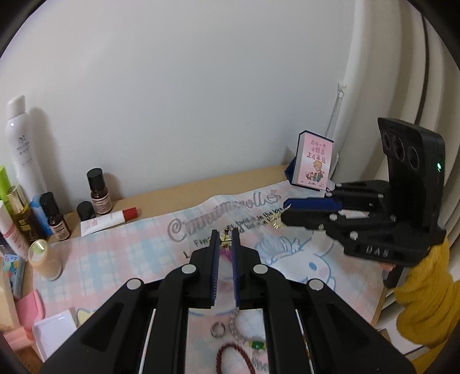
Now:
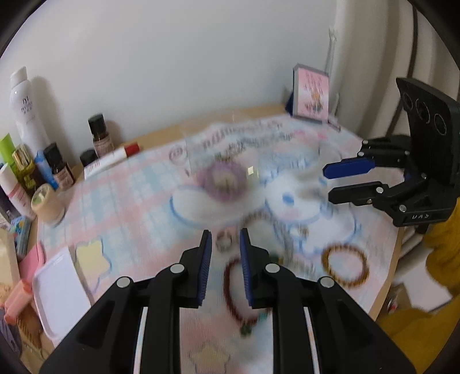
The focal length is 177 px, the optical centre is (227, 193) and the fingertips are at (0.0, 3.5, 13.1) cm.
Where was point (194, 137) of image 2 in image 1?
[193, 209]
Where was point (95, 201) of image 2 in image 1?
[94, 266]
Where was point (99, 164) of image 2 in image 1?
[96, 223]
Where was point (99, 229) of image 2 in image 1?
[99, 299]
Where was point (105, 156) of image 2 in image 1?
[102, 216]
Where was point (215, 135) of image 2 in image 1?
[214, 211]
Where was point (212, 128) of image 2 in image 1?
[212, 200]
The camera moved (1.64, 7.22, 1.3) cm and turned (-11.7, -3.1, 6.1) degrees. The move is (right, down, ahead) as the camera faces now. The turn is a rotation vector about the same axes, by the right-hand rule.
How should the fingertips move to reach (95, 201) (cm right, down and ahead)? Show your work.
Match in image 1: (94, 266)
Lens distortion: too large to triangulate
Depth by eye ≈ 19.8 cm
Right of the camera ≈ -18.5 cm
Down from the camera ≈ 1.1 cm
From the fingertips = (right, down, depth) − fingertips = (-18.5, 1.1, 19.8) − (0.0, 3.5, 13.1) = (-18.5, -2.4, 6.7) cm
If I closed now, would that point be between the fingertips? no
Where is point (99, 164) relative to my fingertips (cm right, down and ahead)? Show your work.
Match in image 1: (96, 223)
Lens distortion: too large to triangulate
Depth by eye ≈ 24.1 cm
Right of the camera ≈ -21.9 cm
Down from the camera ≈ -5.0 cm
From the fingertips = (right, down, depth) − fingertips = (-21.9, -5.0, 24.1) − (0.0, 3.5, 13.1) = (-21.9, -8.5, 11.0) cm
If I closed now, would that point be between the fingertips? no
